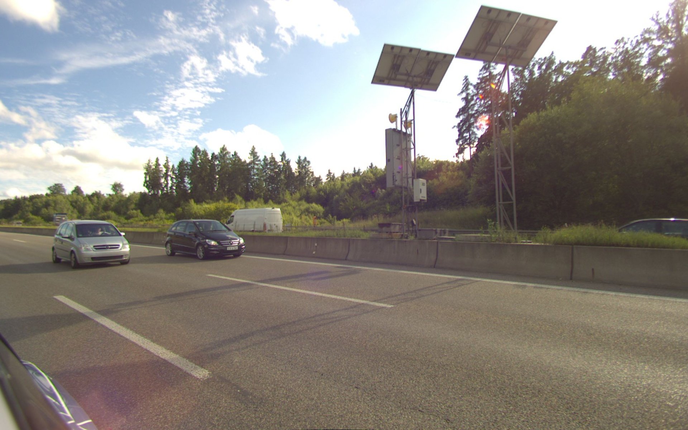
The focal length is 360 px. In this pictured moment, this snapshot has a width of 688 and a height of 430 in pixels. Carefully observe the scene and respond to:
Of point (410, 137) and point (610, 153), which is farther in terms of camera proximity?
point (610, 153)

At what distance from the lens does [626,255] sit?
7952mm

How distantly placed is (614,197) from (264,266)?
29.7 metres

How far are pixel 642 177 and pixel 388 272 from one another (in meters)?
27.5

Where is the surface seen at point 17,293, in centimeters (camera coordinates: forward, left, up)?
(775, 696, -168)

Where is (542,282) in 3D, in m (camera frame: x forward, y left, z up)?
(8.34, -4.75, -1.55)

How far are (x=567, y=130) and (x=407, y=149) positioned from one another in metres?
19.8

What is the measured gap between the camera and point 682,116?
22.4m

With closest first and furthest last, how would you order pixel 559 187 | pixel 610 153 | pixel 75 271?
pixel 75 271
pixel 610 153
pixel 559 187

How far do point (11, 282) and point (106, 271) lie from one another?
2438mm

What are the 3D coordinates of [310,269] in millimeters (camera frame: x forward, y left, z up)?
(11005, 855, -1675)

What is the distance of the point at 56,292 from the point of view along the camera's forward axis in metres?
7.73

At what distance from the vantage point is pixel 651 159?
2386 cm

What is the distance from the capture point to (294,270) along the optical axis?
1081 centimetres

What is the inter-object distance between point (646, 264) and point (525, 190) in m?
23.7

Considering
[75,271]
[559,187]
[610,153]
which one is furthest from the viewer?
[559,187]

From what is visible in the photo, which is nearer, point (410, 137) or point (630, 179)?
point (410, 137)

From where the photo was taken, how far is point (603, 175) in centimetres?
2863

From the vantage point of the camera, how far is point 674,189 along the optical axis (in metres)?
25.7

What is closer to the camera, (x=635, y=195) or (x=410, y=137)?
(x=410, y=137)

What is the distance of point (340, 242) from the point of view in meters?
13.4

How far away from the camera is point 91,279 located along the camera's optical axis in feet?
32.2

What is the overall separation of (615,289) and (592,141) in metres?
22.4
